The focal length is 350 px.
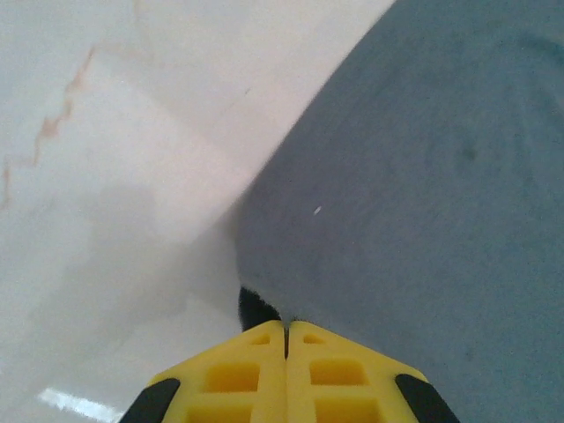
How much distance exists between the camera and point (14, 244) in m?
0.140

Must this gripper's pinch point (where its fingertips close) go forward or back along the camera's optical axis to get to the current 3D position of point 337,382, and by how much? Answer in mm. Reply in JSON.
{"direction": "back", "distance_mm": 20}

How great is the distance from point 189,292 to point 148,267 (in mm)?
23

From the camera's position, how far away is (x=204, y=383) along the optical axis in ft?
0.207

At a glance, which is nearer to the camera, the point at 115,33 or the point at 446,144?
the point at 115,33

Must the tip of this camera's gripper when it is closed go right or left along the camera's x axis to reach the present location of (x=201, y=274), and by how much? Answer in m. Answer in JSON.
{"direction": "left", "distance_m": 0.042}

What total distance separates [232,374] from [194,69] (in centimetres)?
14.6

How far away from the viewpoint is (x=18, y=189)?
0.140 metres

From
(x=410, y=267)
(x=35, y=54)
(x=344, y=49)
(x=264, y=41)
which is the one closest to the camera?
(x=35, y=54)

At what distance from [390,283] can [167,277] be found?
0.137 m

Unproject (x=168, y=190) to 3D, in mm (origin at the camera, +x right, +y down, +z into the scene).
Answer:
(-54, -10, 165)

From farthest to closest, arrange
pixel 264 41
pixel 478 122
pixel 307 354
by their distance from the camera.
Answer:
pixel 478 122 → pixel 264 41 → pixel 307 354

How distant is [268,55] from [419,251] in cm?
15.6

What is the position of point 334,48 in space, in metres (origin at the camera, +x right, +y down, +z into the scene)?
(0.031, -0.097, 0.204)

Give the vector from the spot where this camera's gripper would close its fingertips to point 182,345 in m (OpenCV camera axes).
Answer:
(-0.050, 0.030, 0.074)

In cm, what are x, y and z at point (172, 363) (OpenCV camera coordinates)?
(-5.3, 7.3, 16.5)

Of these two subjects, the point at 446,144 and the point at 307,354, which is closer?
the point at 307,354

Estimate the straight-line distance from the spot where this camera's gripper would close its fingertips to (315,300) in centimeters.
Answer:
11.0

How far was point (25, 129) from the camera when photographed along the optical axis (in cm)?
14.1

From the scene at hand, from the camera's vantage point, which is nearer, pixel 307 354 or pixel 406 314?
pixel 307 354

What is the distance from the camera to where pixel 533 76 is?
0.941 ft

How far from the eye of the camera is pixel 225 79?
0.176m

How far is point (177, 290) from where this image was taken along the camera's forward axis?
16.6 cm

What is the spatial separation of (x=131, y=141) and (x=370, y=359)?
0.455ft

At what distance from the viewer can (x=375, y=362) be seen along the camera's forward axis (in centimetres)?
6.9

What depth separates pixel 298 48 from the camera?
0.194 meters

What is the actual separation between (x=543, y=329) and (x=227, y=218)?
0.935 feet
